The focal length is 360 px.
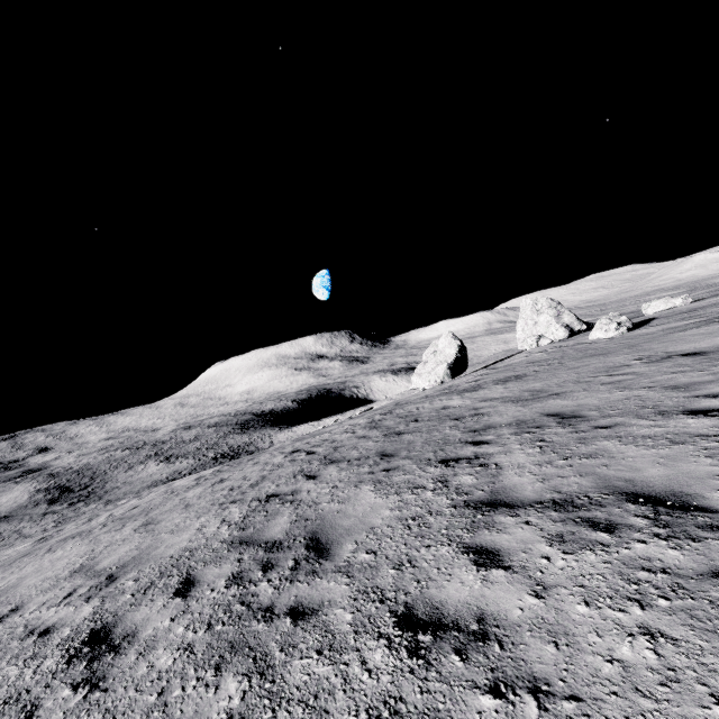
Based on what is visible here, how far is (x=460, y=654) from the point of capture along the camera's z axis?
272 centimetres

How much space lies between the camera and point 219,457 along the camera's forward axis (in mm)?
69875

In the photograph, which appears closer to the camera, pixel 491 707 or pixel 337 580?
pixel 491 707

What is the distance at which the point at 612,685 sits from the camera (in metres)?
2.20

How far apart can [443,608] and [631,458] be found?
3.51 metres

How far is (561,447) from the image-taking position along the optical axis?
19.8 feet

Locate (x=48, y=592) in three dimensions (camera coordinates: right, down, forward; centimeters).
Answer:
(-582, 436, 673)

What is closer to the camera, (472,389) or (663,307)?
(472,389)

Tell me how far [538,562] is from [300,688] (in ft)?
7.77

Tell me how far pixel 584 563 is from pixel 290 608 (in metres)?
2.98

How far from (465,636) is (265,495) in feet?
21.3

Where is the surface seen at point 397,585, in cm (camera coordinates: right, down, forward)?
(39, 236, 374)

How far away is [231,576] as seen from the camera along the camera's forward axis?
498 centimetres

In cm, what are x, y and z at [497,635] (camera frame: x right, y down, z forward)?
(107, 214, 279)

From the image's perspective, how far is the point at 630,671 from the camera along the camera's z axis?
2.26m

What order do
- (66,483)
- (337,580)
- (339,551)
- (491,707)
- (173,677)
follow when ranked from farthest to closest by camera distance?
1. (66,483)
2. (339,551)
3. (337,580)
4. (173,677)
5. (491,707)

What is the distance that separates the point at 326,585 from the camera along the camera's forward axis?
162 inches

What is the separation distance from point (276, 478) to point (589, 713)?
29.6ft

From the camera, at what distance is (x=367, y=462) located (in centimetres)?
888

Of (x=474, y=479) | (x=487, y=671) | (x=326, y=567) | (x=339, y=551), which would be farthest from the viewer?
(x=474, y=479)

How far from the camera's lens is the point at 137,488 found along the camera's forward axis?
56.9 m

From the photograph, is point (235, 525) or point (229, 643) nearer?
point (229, 643)

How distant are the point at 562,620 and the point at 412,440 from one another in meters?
7.06
